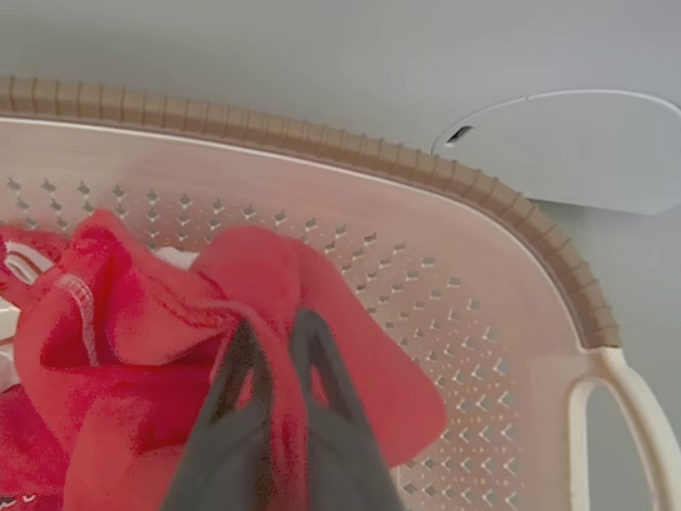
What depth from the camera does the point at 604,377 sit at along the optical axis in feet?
0.703

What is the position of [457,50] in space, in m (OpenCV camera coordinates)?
(0.043, -0.076, 0.237)

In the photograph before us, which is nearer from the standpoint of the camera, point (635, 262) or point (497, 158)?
point (497, 158)

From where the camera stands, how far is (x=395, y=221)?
0.796ft

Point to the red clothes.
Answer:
(88, 395)

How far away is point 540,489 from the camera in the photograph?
23.7 cm

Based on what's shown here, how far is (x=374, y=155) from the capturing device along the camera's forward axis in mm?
210

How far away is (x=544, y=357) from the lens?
0.241m

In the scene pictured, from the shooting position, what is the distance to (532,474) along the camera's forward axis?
24.2 cm

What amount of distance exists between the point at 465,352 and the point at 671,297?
0.229 m

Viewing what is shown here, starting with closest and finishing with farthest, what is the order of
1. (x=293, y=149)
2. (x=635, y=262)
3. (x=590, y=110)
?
(x=293, y=149) → (x=590, y=110) → (x=635, y=262)

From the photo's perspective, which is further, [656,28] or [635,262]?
[635,262]

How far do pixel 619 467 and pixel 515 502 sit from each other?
0.165m

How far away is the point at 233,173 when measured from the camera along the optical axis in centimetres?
22.6

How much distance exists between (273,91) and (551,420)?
0.174 metres

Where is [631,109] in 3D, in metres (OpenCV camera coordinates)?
(0.121, -0.061, 0.270)

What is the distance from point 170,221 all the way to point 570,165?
198 mm

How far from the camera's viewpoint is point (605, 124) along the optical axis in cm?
28.1

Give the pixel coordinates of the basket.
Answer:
[100,95]
